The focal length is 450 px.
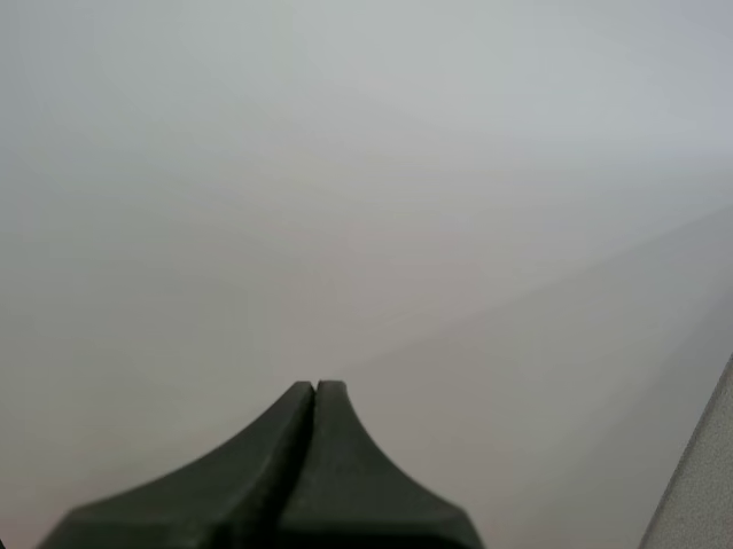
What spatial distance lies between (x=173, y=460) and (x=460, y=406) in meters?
0.319

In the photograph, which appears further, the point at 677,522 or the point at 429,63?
the point at 677,522

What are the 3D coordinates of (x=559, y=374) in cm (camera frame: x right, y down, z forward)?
(19.8, 10.3, 45.3)

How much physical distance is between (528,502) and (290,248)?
394 mm

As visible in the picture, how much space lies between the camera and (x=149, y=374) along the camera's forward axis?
45.3 centimetres

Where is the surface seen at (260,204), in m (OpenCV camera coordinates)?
(-0.094, -0.062, 0.398)

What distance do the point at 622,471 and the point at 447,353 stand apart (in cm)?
25.3

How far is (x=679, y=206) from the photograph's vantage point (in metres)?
0.400

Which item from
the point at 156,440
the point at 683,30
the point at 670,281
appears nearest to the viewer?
the point at 683,30

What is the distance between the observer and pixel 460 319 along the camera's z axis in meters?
0.434

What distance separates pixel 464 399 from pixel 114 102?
42.5 centimetres

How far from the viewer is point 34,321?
43.5 centimetres

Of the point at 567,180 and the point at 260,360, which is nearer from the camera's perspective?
the point at 567,180

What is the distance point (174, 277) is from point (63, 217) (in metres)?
0.110

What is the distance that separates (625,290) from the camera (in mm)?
425

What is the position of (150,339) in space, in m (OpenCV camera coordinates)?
(-0.215, 0.065, 0.441)

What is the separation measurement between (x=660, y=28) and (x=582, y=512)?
500mm

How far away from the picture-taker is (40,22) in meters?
0.349

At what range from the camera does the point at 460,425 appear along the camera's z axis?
18.55 inches

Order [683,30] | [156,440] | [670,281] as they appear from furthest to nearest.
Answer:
[156,440], [670,281], [683,30]

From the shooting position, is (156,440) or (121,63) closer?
(121,63)

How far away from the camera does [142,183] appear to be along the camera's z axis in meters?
0.392

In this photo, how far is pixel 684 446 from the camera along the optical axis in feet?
1.570
